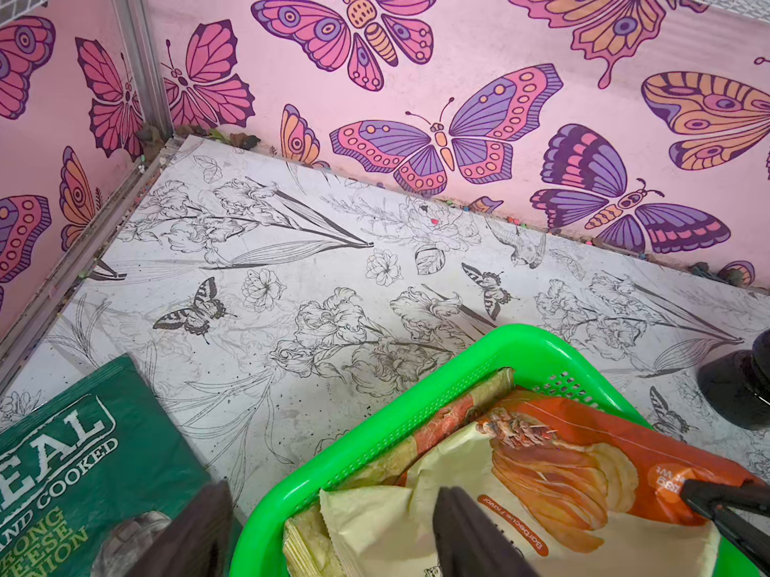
The dark green REAL bag @ (23,531) relative to the end effector axis, up/down, as seen from the wrist camera?
1. down by 18.7 cm
2. up by 18.7 cm

1

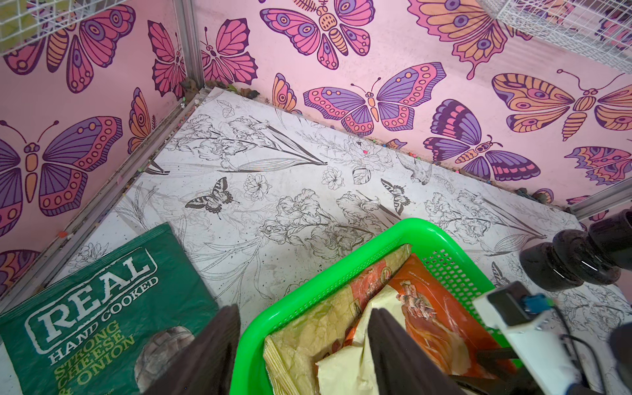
The dark green REAL bag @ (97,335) relative to the end effector axis, up/down, as seen from the wrist camera?
1. down by 17.3 cm
2. up by 17.3 cm

1

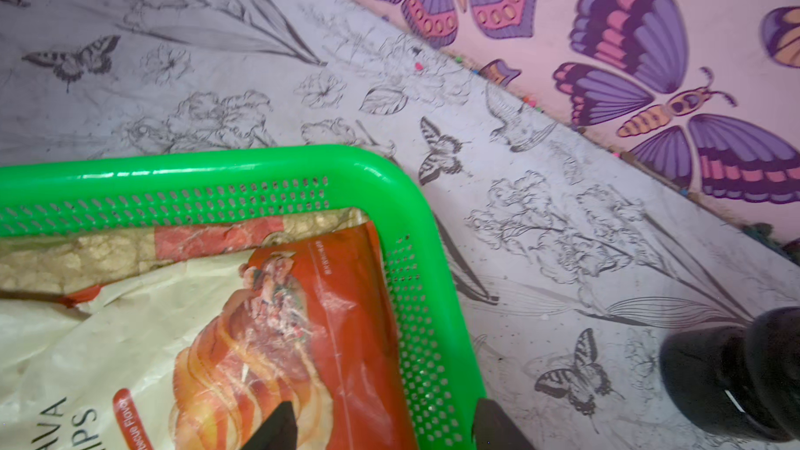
The basket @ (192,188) relative to the end effector axis, up/down, as seen from the wrist camera?
1. down by 3.4 cm
2. up by 3.4 cm

2

